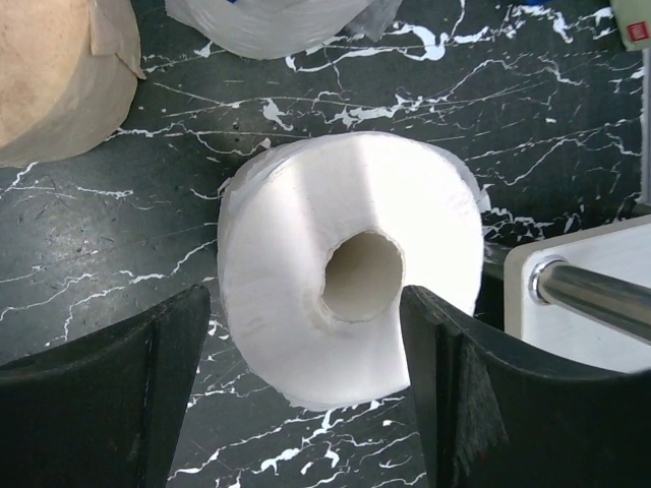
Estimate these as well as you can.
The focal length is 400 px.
Among the plastic-wrapped roll at pixel 71,71 and the white roll at pixel 336,221, the end effector's fingertips are closer to the white roll.
